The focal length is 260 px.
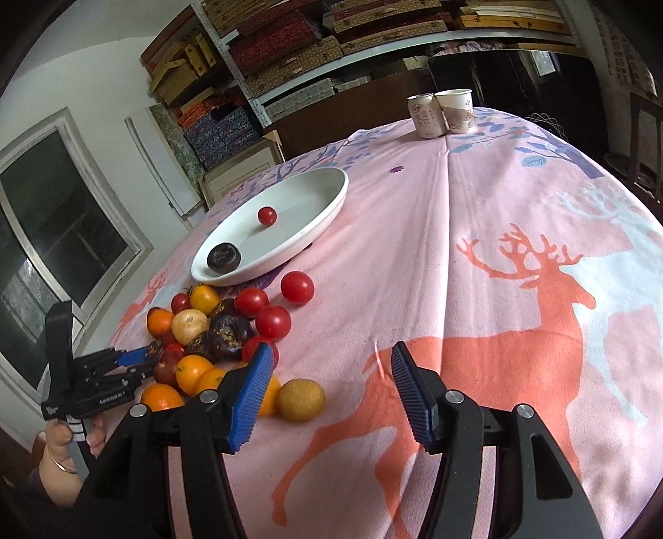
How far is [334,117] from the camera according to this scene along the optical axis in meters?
1.104

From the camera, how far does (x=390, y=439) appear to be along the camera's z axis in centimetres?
11.1

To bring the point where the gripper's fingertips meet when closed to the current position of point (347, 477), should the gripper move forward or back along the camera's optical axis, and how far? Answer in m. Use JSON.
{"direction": "back", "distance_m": 0.027}

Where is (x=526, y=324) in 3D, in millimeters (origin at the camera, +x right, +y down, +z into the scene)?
(115, 25, 119)

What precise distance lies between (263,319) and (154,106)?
188.3 centimetres

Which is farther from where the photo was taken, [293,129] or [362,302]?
[293,129]

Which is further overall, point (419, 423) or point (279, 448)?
point (279, 448)

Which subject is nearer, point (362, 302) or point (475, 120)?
point (362, 302)

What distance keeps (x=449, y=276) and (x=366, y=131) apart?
0.645 metres

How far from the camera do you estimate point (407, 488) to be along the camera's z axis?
87 millimetres

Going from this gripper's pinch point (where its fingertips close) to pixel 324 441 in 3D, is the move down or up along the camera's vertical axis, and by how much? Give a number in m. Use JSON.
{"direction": "down", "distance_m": 0.053}

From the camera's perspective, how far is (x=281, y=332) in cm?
19.3

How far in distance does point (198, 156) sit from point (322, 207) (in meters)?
1.668

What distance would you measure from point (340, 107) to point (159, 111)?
48.92 inches

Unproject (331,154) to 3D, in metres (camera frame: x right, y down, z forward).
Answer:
(-0.005, -0.312, 0.570)

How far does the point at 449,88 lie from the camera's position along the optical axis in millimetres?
790

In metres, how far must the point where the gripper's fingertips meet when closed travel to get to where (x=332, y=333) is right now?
0.056

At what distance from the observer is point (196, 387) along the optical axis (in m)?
0.159

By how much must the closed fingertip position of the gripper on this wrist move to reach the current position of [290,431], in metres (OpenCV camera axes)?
(-0.028, 0.055, 0.007)

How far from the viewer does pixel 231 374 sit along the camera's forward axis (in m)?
0.090

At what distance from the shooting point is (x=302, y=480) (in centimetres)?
10.8

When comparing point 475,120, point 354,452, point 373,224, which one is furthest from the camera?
point 475,120

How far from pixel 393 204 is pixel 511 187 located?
0.142 metres

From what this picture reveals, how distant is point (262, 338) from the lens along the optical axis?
0.185m

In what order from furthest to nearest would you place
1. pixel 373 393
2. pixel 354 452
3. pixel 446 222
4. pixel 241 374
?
pixel 446 222
pixel 373 393
pixel 354 452
pixel 241 374

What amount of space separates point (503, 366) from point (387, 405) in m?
0.068

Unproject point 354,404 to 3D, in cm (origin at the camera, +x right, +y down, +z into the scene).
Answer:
(1.2, 7.0, 13.6)
